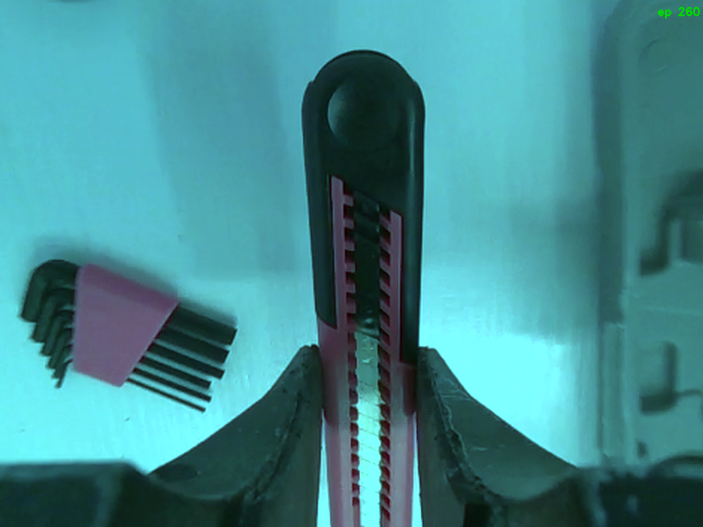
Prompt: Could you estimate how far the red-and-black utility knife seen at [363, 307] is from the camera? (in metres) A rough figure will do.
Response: 0.13

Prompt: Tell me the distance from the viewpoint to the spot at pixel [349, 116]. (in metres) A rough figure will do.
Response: 0.11

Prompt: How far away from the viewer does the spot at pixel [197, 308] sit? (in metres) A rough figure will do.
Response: 0.18

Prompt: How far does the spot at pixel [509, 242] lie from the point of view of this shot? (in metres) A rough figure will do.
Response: 0.18

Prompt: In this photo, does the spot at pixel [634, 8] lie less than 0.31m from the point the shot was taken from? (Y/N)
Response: Y

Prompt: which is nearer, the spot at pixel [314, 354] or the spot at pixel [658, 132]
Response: spot at pixel [314, 354]

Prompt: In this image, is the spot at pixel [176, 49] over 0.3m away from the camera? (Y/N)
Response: N

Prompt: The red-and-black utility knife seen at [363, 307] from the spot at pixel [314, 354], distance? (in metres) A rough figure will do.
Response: 0.02

